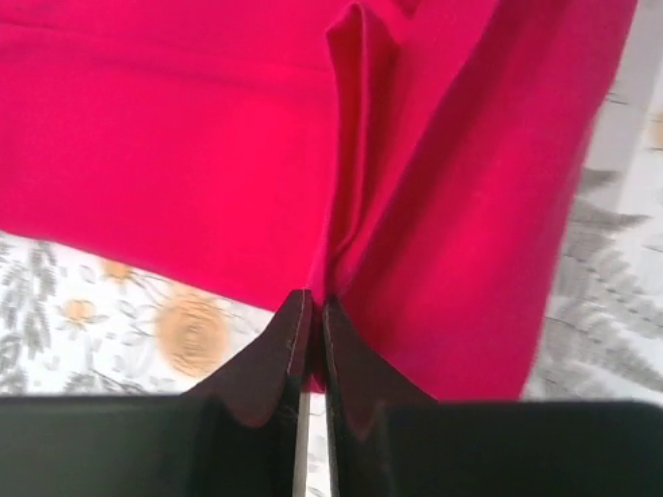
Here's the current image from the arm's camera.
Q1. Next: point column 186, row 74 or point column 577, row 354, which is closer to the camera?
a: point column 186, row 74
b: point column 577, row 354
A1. b: point column 577, row 354

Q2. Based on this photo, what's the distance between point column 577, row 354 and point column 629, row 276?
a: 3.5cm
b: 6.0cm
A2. a: 3.5cm

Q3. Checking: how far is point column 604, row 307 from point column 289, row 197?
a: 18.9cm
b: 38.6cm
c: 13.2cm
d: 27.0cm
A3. c: 13.2cm

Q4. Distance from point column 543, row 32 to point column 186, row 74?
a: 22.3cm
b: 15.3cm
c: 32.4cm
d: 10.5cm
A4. b: 15.3cm

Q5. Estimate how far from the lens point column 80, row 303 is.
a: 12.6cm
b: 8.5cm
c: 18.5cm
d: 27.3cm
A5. d: 27.3cm

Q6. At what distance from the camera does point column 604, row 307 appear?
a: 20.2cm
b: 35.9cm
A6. a: 20.2cm

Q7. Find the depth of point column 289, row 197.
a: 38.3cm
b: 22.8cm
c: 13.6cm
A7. b: 22.8cm

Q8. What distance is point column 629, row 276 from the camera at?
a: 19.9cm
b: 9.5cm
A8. a: 19.9cm

